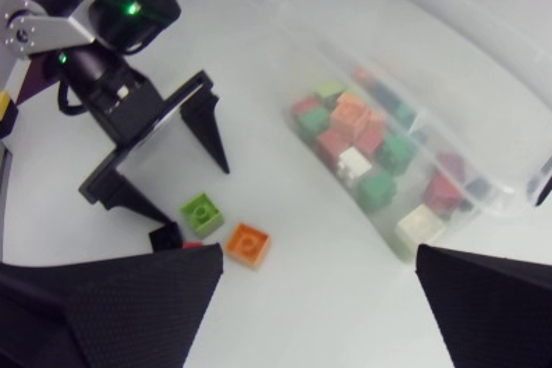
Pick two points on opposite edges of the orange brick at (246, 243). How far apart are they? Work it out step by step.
Physical size: about 3.6 cm
Edge pixels: (229, 235), (264, 253)
Size in pixels = sqrt((264 - 229)^2 + (253 - 235)^2) = 39 px
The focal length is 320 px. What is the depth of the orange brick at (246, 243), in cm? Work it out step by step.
Distance from the camera = focal length * physical size / size in pixels = 320 * 3.6 / 39 = 29.5 cm
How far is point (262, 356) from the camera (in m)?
0.232
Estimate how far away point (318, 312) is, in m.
0.259
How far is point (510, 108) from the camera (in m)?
0.269
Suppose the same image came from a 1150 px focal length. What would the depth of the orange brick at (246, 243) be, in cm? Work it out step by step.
Distance from the camera = focal length * physical size / size in pixels = 1150 * 3.6 / 39 = 106.2 cm
